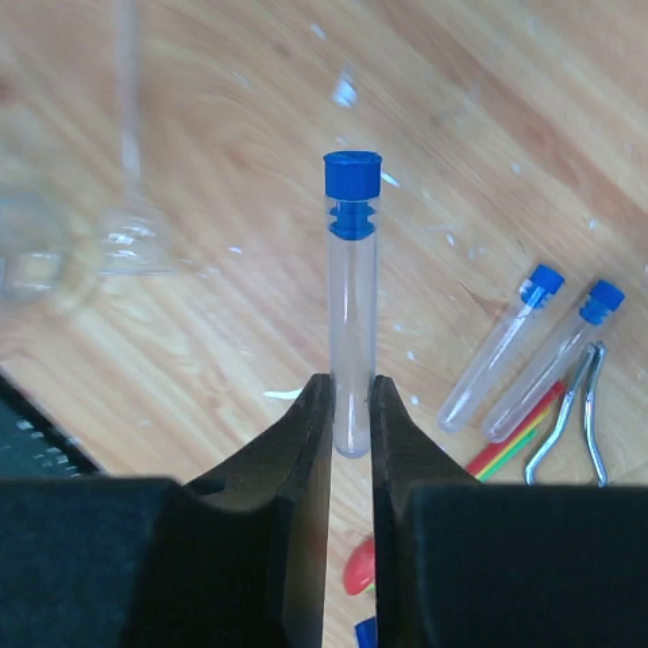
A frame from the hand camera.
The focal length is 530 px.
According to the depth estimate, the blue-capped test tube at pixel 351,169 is 11 cm from the camera.
